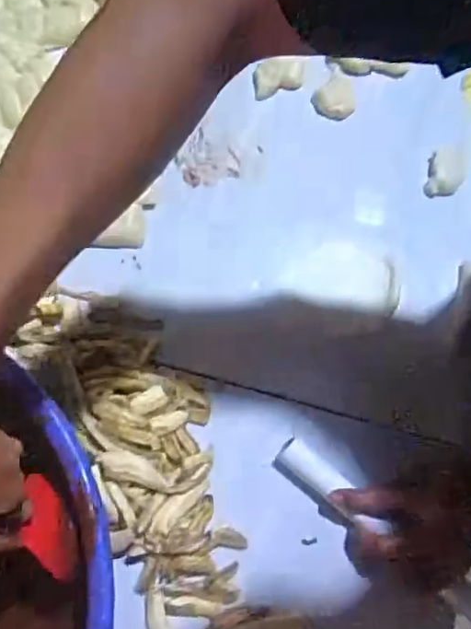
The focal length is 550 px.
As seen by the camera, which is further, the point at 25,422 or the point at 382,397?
the point at 382,397

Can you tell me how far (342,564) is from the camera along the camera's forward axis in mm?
492

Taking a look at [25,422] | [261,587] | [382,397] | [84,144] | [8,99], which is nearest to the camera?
[84,144]

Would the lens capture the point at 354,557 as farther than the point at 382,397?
No

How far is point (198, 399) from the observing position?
1.731ft

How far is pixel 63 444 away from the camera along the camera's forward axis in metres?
0.387

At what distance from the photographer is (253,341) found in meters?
0.562

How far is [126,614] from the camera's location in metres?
0.475

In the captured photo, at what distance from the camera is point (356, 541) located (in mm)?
497

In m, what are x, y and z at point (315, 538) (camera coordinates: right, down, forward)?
(0.072, 0.201, 0.500)

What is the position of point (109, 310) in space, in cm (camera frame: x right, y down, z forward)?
(-12.4, -0.4, 54.5)

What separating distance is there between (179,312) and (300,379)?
0.455 ft

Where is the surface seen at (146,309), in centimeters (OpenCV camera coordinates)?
(-8.8, -0.5, 55.4)

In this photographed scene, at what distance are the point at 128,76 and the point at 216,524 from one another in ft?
1.249

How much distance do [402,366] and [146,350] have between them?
10.06 inches

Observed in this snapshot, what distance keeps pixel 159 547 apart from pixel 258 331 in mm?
219

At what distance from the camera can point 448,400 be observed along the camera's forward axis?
54.0 cm

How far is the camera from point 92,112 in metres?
0.263

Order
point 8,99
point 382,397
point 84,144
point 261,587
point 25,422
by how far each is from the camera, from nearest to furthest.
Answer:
point 84,144 → point 25,422 → point 261,587 → point 382,397 → point 8,99

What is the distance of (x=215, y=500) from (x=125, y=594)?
0.353ft

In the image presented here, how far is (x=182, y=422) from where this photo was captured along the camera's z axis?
517 millimetres

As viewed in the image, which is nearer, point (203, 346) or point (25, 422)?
point (25, 422)

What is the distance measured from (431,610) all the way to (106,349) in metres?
0.367
